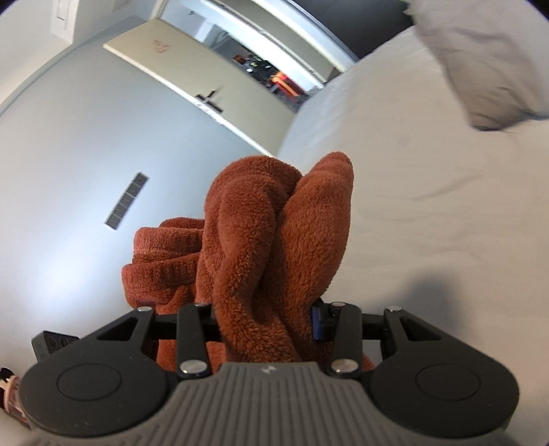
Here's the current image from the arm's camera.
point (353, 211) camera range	55 cm
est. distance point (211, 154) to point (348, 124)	133 cm
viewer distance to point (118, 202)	145 cm
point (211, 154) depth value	187 cm
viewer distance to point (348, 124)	79 cm
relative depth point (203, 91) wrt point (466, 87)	151 cm
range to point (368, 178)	56 cm
